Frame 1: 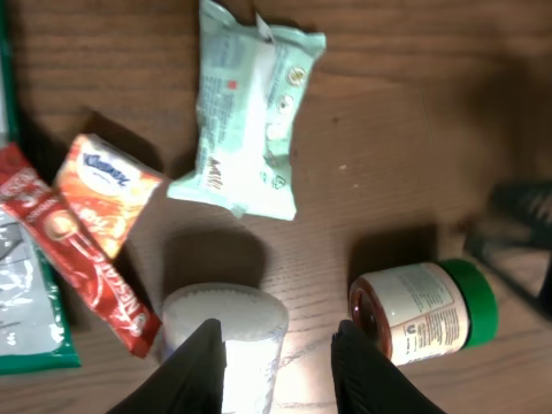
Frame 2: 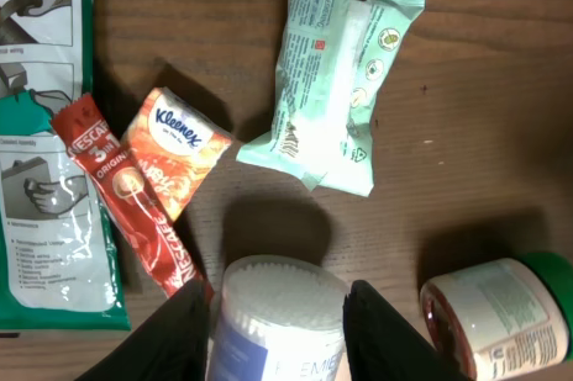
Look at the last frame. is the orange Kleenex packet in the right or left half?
left
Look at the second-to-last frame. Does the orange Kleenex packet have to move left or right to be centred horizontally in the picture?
right
